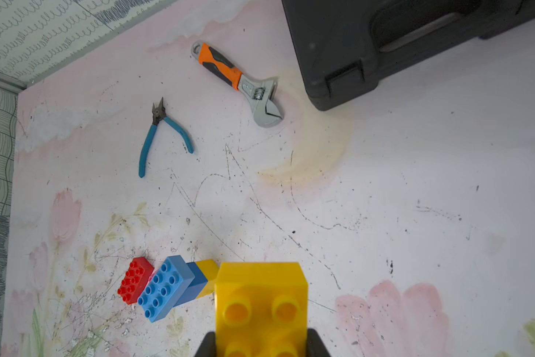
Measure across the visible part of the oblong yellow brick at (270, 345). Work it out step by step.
Real size ~ 3.1 cm
Edge pixels: (216, 345), (305, 345)
Size in the image = 305 - 216 = 89 px
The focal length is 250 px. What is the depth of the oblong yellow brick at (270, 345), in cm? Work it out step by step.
Depth = focal length * real size / size in the image = 250 * 3.1 / 89 = 8.7 cm
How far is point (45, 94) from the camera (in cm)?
60.5
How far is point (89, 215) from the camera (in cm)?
48.8
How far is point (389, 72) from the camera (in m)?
0.24
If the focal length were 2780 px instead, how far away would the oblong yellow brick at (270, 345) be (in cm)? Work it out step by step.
Depth = focal length * real size / size in the image = 2780 * 3.1 / 89 = 96.8 cm
